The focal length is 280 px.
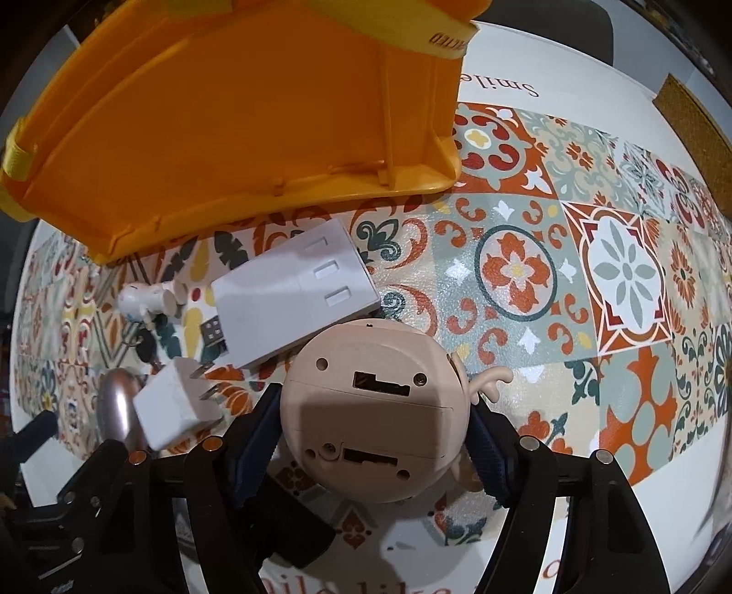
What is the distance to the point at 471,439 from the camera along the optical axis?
0.302 ft

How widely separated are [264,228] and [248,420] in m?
0.112

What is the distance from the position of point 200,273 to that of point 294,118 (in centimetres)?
10.8

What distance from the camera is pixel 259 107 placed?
8.4 cm

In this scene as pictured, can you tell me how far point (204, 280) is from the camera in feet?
0.489

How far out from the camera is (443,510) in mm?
110

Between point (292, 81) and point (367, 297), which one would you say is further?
point (367, 297)

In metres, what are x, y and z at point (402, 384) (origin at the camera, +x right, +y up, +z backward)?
(0.010, -0.022, -0.087)

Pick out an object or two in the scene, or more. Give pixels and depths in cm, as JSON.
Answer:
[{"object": "round beige toy", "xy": [373, 414], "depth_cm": 8.6}, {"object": "orange basket", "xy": [238, 137], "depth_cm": 9.9}, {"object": "white plug", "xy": [176, 407], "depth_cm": 10.9}, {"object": "patterned mat", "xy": [572, 293], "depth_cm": 12.8}, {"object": "white power adapter", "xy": [293, 293], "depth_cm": 12.4}]

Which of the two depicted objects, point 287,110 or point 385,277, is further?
point 385,277

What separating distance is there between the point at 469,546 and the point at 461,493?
0.036m

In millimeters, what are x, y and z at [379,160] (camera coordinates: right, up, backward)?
(5, 80, -130)

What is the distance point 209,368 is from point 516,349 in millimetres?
162

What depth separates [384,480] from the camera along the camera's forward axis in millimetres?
83

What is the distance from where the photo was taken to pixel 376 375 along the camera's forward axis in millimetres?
89

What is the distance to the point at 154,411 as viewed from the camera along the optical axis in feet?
0.362

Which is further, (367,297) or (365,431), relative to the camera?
(367,297)

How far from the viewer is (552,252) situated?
134mm
